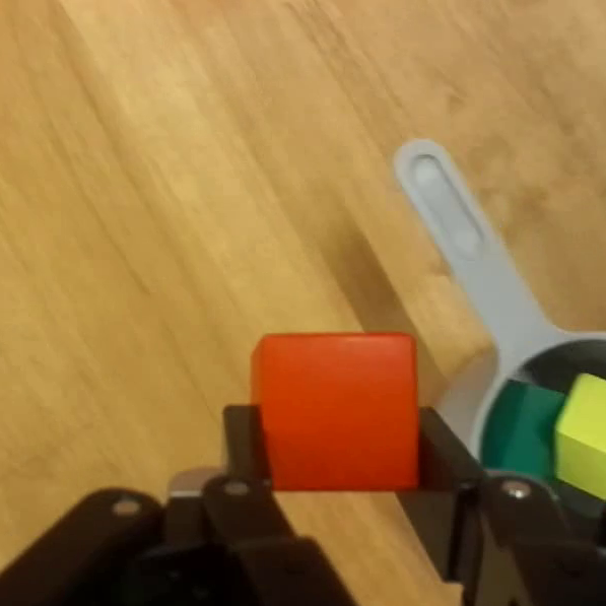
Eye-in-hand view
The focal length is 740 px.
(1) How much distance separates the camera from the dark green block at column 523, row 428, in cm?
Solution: About 28.4 cm.
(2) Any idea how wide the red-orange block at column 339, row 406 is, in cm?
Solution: About 3.3 cm.
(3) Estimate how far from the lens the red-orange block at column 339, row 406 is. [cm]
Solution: About 15.1 cm.
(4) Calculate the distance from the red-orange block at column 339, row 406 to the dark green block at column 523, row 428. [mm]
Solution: About 164 mm.
